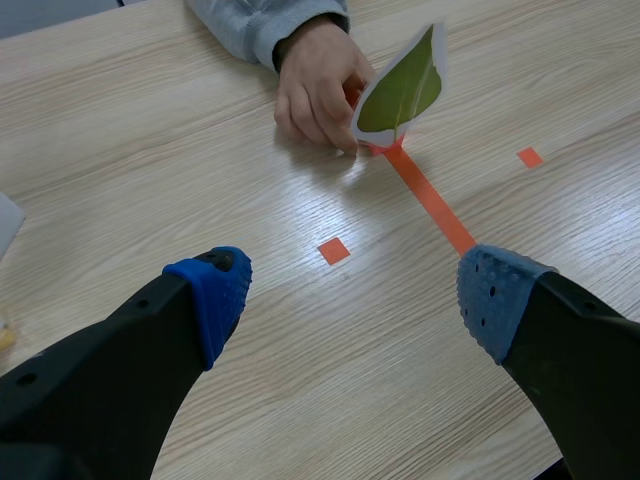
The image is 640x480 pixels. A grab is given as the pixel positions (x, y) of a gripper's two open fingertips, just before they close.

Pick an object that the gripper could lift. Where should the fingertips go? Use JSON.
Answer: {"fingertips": [[371, 48], [457, 81]]}

